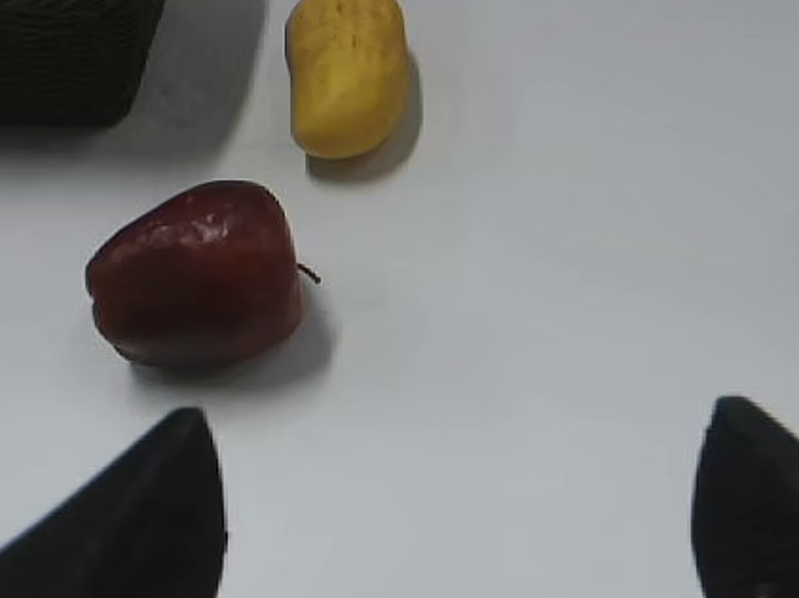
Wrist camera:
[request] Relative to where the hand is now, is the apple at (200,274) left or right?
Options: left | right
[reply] left
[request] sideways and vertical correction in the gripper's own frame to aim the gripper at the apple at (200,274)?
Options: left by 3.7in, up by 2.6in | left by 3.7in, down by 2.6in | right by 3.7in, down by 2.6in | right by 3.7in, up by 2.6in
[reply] left by 3.7in, down by 2.6in
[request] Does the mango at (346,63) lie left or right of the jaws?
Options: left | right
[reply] left
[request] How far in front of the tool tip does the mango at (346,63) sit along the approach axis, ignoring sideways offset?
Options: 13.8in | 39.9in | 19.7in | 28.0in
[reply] 13.8in
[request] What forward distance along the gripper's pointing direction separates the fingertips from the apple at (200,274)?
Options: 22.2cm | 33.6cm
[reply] 22.2cm
